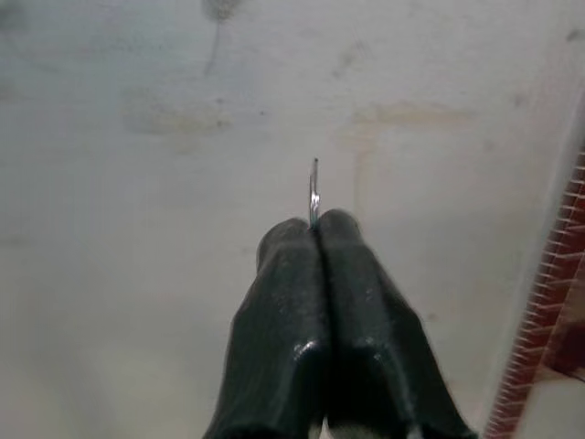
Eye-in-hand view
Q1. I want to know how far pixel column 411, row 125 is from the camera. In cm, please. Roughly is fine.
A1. Roughly 48cm from the viewpoint.

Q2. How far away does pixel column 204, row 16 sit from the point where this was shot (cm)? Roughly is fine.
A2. I'd say 42cm.

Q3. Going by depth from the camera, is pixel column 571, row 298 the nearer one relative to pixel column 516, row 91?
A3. no

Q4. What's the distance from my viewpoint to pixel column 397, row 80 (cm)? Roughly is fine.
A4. Roughly 46cm.

